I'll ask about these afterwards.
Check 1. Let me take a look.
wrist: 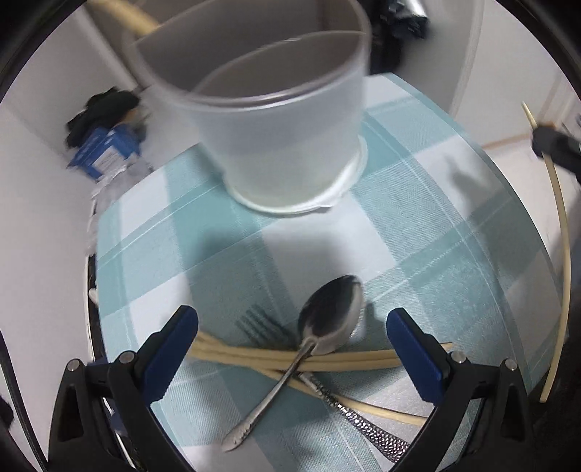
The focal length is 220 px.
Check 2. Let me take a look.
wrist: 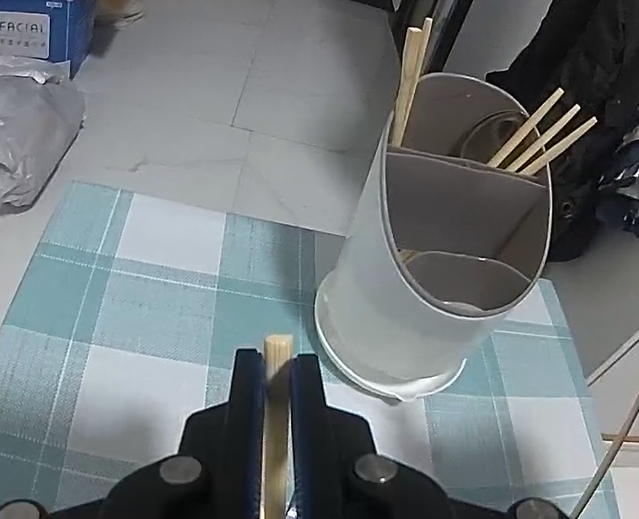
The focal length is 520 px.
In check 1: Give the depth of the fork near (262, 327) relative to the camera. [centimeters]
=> around 16.4 centimetres
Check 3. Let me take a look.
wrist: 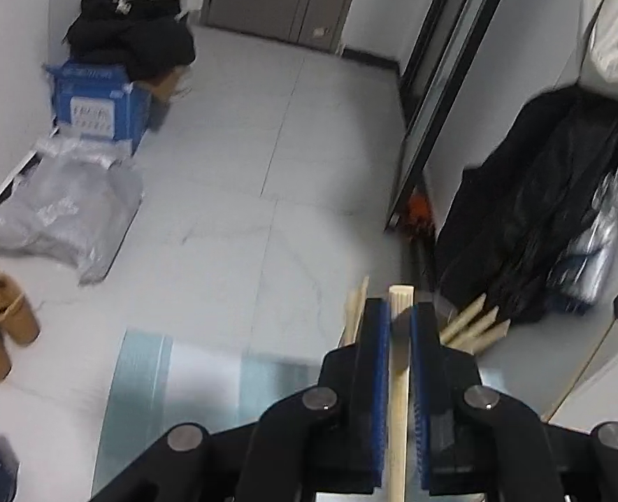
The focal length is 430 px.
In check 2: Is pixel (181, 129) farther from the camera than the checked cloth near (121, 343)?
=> yes
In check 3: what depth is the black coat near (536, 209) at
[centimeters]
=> around 53.2 centimetres
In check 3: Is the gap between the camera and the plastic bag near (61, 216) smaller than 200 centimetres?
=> yes
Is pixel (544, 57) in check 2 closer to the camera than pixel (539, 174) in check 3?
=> no
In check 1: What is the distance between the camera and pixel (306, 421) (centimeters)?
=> around 12.9 centimetres
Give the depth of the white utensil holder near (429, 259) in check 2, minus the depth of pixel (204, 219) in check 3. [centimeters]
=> -93.0 centimetres
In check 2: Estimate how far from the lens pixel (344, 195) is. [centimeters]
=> around 120.8 centimetres
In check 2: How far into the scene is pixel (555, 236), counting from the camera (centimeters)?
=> around 62.2 centimetres
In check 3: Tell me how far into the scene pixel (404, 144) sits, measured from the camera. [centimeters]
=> around 173.1 centimetres
